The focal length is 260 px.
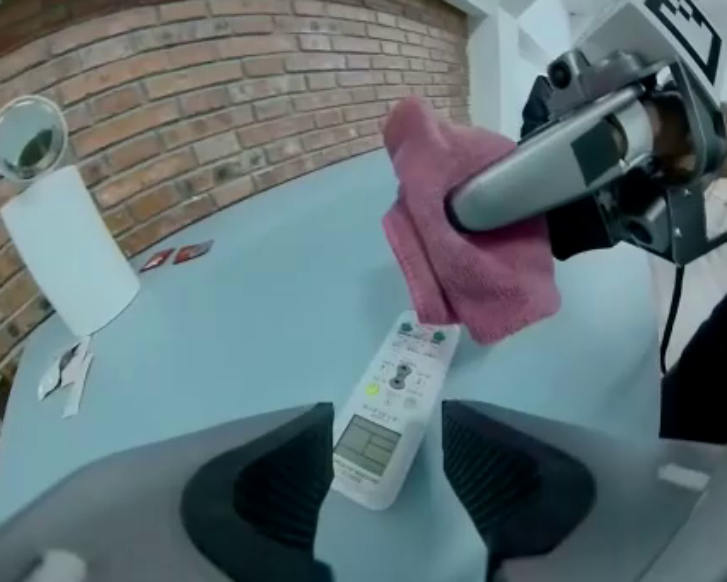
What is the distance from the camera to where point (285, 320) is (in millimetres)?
233

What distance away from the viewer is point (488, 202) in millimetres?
101

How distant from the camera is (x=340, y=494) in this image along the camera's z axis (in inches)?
4.61

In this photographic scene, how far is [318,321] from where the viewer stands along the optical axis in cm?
22.4

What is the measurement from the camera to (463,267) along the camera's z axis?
0.371 feet

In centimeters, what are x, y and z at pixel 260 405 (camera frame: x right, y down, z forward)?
(-7.2, 8.0, 16.8)

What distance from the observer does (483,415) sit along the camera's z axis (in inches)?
3.00

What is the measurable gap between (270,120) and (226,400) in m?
0.676

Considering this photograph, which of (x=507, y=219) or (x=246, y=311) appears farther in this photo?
(x=246, y=311)

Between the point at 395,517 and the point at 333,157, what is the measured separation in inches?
33.26

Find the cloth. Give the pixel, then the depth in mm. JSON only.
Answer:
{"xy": [465, 250], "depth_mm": 112}

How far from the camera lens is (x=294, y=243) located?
1.162 ft

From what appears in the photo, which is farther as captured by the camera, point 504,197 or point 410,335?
point 410,335

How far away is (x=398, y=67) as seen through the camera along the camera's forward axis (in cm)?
79.4

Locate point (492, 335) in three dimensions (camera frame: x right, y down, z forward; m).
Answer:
(0.062, 0.022, 0.114)

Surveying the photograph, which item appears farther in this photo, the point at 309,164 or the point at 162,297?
the point at 309,164

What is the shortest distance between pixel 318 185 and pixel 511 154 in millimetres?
549

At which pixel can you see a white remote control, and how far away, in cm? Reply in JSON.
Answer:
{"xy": [388, 410], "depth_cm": 13.7}

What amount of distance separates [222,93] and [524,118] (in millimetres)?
2388
